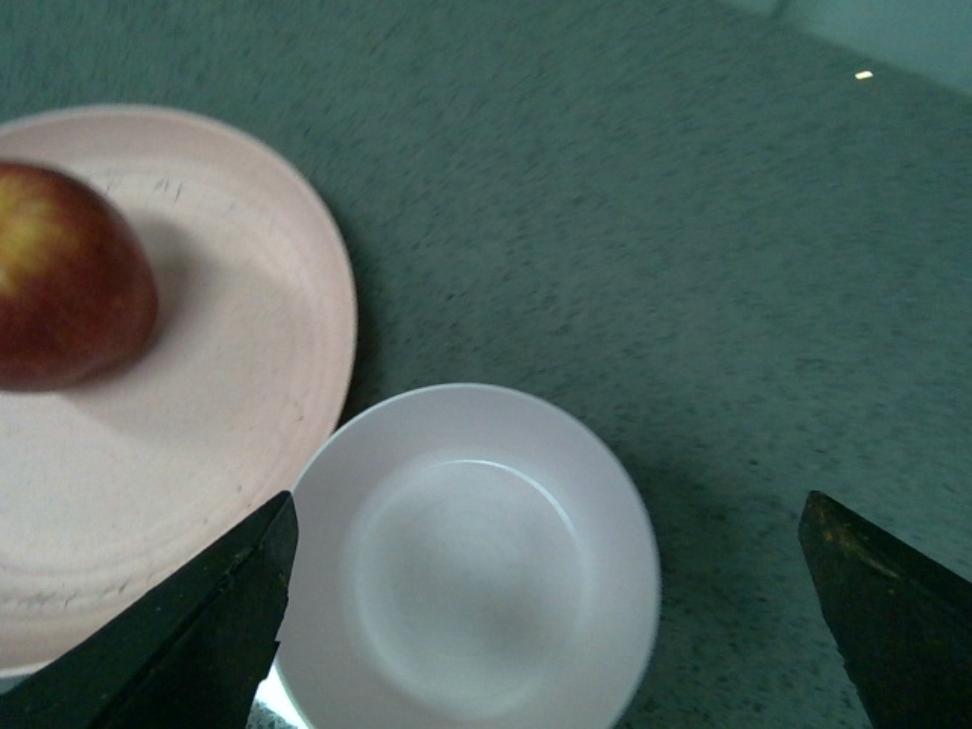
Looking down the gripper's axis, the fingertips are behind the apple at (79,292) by 11cm.
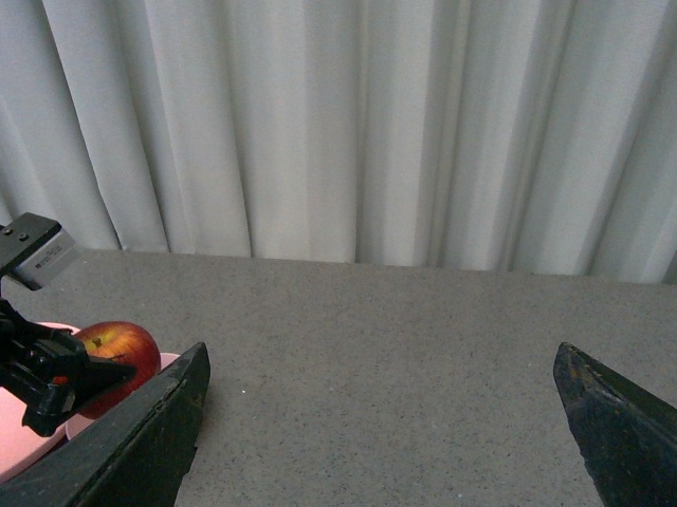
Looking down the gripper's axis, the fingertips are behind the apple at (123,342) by 19cm.
